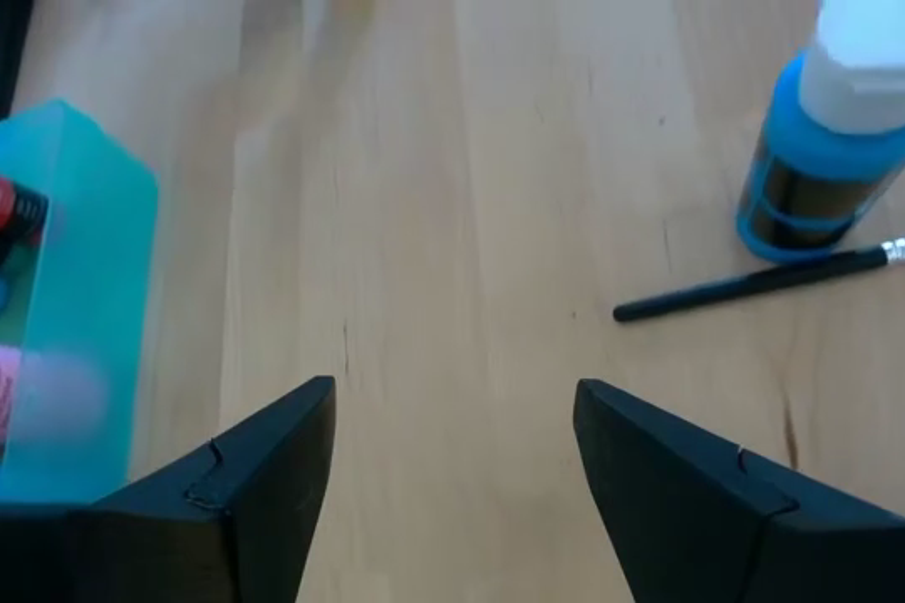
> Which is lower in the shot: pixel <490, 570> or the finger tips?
pixel <490, 570>
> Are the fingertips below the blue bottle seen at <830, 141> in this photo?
yes
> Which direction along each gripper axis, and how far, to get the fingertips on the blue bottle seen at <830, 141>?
8.8 cm right, then 4.9 cm up, then 3.3 cm forward
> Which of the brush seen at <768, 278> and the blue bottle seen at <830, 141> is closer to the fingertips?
the blue bottle
